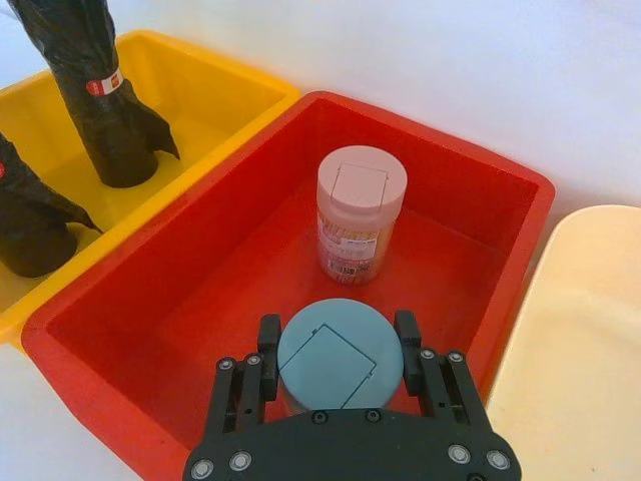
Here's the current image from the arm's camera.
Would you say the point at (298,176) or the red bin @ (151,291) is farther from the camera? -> point at (298,176)
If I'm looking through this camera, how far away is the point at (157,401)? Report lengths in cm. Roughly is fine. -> 22
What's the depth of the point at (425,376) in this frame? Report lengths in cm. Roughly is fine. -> 13
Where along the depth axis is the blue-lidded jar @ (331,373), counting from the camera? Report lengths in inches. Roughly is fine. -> 6
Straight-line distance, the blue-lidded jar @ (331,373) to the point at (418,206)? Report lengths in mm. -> 187
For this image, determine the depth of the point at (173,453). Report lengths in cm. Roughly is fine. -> 14
